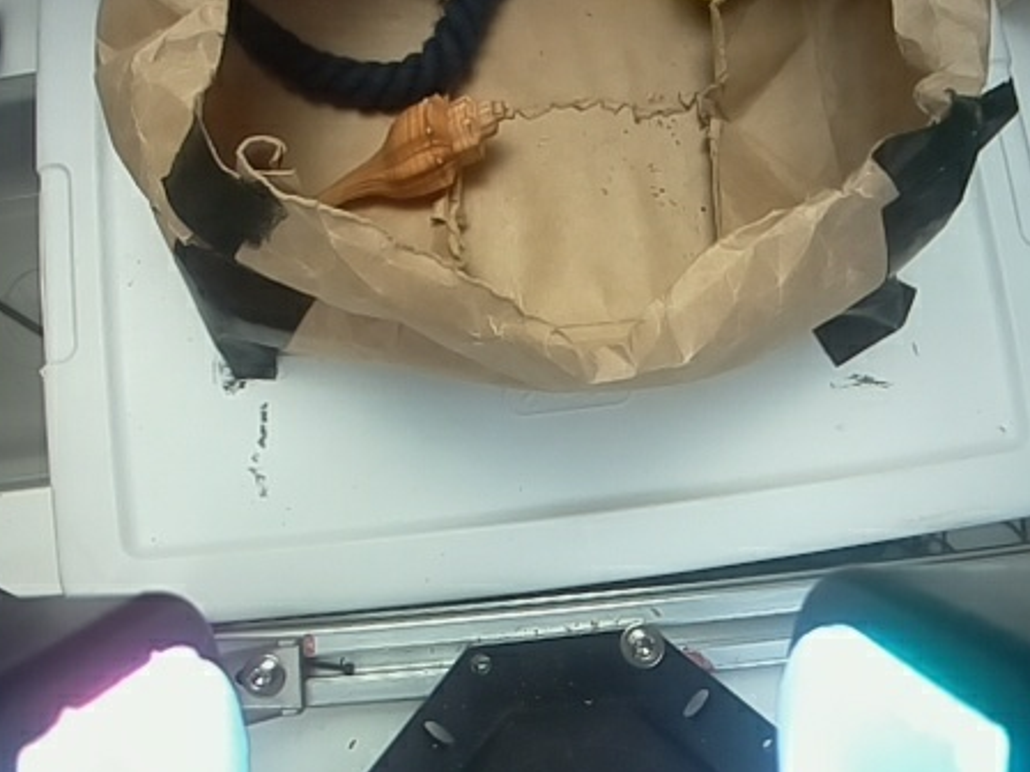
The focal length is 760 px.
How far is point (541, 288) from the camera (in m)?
0.301
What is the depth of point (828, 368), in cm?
29.7
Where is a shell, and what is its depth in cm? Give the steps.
Position in the image: (442, 134)
Edge pixels: (390, 131), (446, 188)
Size in pixels = sqrt((446 - 390)^2 + (188 - 131)^2) = 80 px
Physical size ≈ 3.0 cm
Distance from the camera = focal length * physical size / size in pixels = 760 * 3.0 / 80 = 28.5 cm
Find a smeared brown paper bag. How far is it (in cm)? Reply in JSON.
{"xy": [667, 214], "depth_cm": 30.3}
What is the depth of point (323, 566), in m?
0.288
